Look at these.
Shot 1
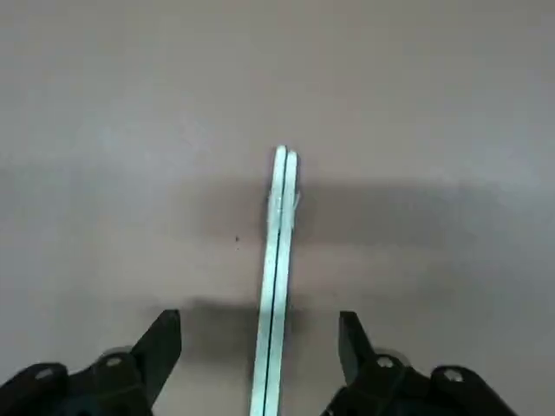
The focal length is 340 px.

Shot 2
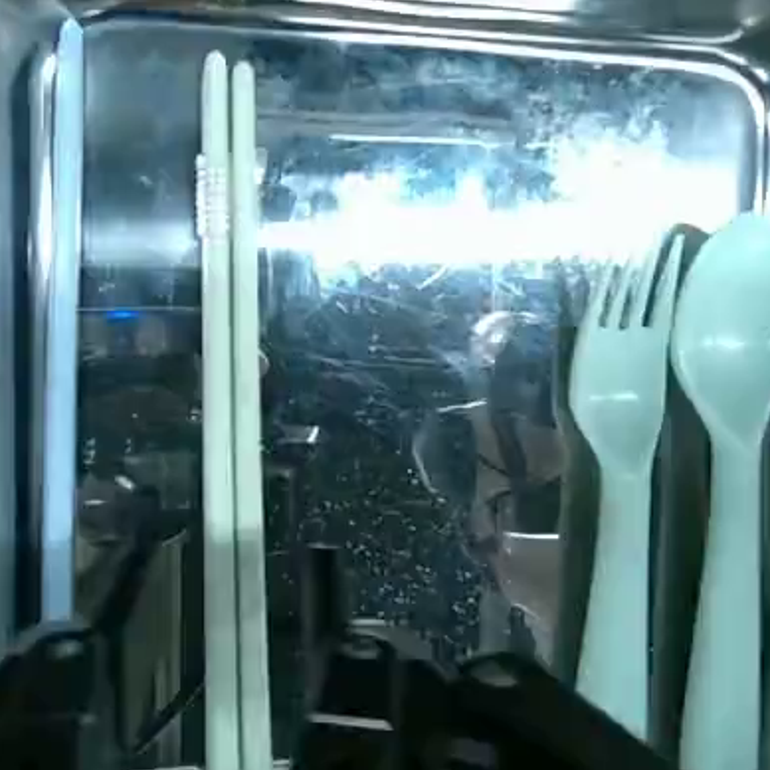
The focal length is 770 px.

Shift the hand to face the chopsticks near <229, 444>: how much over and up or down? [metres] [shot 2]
Left 0.003 metres, up 0.024 metres.

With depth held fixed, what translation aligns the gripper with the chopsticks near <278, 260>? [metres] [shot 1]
Right 0.008 metres, up 0.025 metres.

